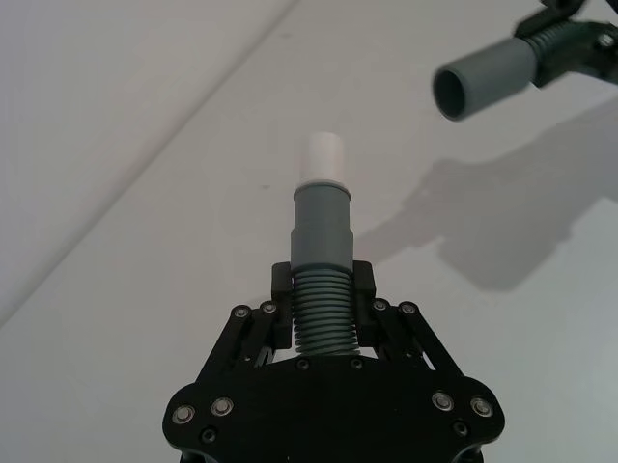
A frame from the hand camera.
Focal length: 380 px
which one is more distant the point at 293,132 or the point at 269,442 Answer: the point at 293,132
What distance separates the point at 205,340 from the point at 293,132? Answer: 230 mm
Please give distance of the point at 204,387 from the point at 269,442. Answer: 25 mm
